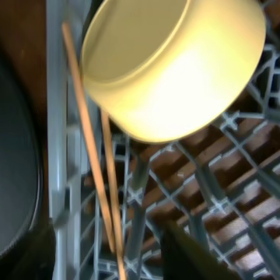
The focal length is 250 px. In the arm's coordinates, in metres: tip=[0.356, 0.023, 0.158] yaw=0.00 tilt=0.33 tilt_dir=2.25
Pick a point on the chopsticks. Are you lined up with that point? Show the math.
Chopsticks: pixel (92, 156)
Spot straight below the gripper: (141, 147)
Gap right in the picture: about -0.036 m
Gap up in the picture: about 0.002 m
Picture right, in the arm's axes = (cos(yaw), sin(yaw)) = (cos(0.00), sin(0.00)) = (1.000, 0.000)
Picture up, in the arm's axes = (-sin(yaw), cos(yaw)) = (0.000, 1.000)
Move = gap right * picture right + gap up * picture up = -0.036 * (1.000, 0.000) + 0.002 * (0.000, 1.000) = (-0.036, 0.002) m
New position = tip + move = (0.356, 0.023) + (-0.036, 0.002) = (0.320, 0.025) m
Distance to move = sqrt((-0.036)^2 + 0.002^2) = 0.036 m
Lined up (within 0.02 m)? 0.036 >= 0.02, so no
